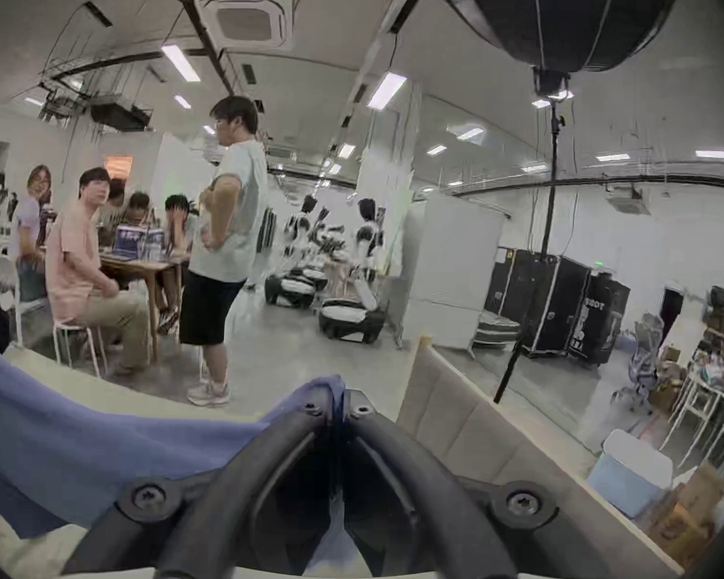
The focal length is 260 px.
What distance separates point (112, 319) from the camera?
1.05m
Depth estimate for point (256, 306), please.
3.29m
From the camera's point of view, is point (454, 385) or point (179, 308) farther away?
point (179, 308)
Where along the depth axis is point (470, 206), counting from the camera?
2.72m
Depth of point (224, 122) from the viewer?
0.97m
What's the depth of point (538, 168) in this frame?
5.61m
What's the distance between point (112, 319) and point (538, 168)?
8.43m
